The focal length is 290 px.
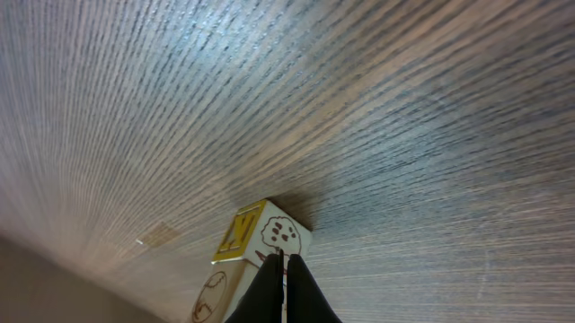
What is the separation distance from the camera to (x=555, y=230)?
9.0 centimetres

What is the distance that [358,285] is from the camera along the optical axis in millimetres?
173

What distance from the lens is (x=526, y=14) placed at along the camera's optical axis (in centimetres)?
5.5

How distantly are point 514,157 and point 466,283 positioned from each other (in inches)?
3.16

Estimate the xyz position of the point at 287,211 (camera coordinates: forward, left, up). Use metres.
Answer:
(0.138, -0.001, -0.024)

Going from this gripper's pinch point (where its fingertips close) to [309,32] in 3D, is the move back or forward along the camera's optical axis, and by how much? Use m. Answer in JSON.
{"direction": "back", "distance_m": 0.023}

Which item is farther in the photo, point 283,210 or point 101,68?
point 283,210

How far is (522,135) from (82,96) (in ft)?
0.525

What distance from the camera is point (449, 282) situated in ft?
0.442

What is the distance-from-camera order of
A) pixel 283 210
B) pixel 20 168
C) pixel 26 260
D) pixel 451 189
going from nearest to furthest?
pixel 451 189, pixel 283 210, pixel 20 168, pixel 26 260

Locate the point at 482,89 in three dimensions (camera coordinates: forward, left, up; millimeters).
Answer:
(67, -46, 17)

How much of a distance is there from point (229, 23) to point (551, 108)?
0.261 ft

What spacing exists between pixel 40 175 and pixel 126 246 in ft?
0.372

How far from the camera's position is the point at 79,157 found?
17.7 cm

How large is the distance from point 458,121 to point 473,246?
0.061 meters

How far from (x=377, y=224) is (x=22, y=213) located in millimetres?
463

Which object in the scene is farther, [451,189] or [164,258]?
[164,258]

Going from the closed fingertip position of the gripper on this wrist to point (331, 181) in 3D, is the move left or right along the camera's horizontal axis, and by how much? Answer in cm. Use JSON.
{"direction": "right", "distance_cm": 1.8}

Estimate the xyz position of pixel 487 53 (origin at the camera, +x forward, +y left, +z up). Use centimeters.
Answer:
(6.2, -4.3, 2.3)

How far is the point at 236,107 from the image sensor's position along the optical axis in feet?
0.326

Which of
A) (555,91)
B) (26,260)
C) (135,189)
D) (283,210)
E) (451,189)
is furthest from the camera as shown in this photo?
(26,260)

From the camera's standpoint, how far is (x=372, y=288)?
0.170m

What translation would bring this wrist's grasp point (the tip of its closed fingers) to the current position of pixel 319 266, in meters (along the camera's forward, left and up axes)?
(0.077, -0.021, -0.027)

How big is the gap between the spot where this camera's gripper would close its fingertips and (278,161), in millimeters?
39

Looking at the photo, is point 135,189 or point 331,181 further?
point 135,189

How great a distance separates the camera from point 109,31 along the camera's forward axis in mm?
94

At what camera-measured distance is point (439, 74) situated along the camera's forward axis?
0.223ft
